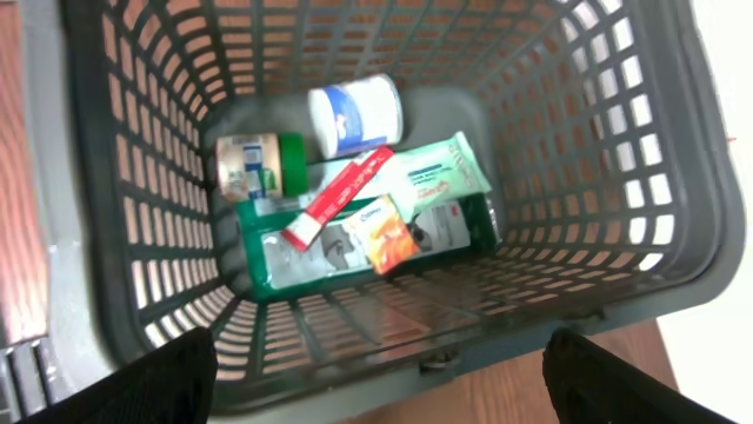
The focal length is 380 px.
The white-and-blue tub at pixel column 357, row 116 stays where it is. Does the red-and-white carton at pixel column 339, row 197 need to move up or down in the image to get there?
up
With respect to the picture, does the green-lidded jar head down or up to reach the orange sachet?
down
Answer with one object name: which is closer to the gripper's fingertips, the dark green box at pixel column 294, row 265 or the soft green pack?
the dark green box
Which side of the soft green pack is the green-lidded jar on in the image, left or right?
left
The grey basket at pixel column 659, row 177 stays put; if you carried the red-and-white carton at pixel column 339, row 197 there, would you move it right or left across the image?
right
